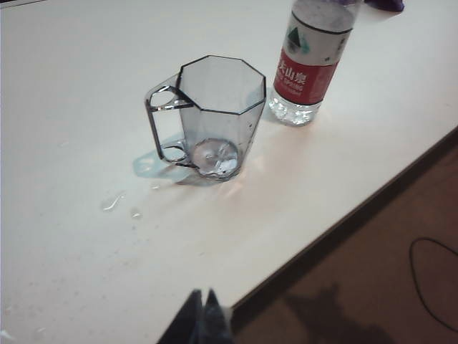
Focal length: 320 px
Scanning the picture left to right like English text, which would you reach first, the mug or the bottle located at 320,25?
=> The mug
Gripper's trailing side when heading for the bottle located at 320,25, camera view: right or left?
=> Left
